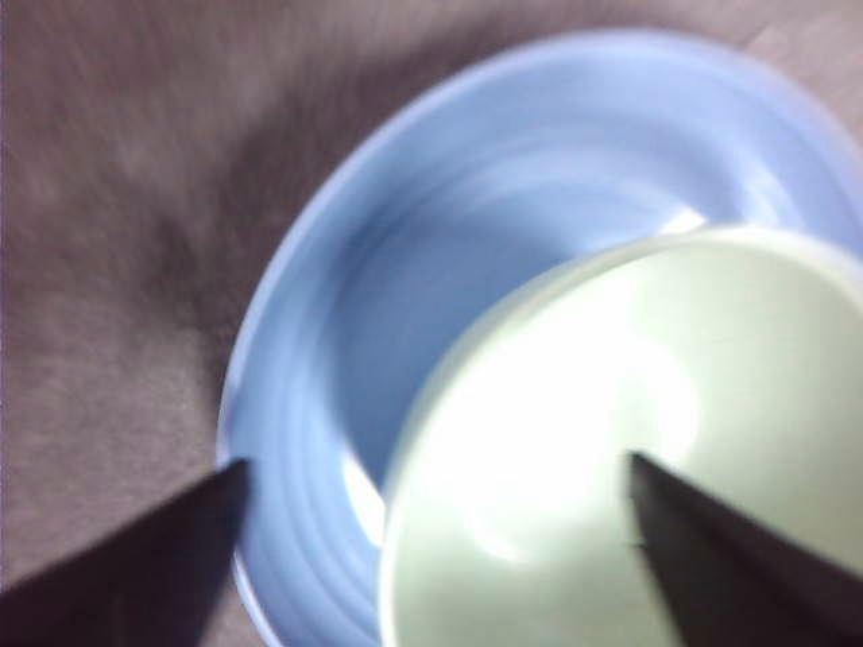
Query: What's the end-effector-frame vertical offset between the gripper's line and the blue plate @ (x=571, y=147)?
Result: Relative to where the jaws point in the wrist view, the blue plate is 5.8 cm up.
Query: Question for the scene: gripper goes 20 cm ahead in its facing direction — is the blue plate still beyond it? (Y/N)
Result: N
Query: Could you tell me how far to the left or right the blue plate is from the fingers?
Result: Compared with the fingertips, the blue plate sits off to the side by 3.4 cm to the right.
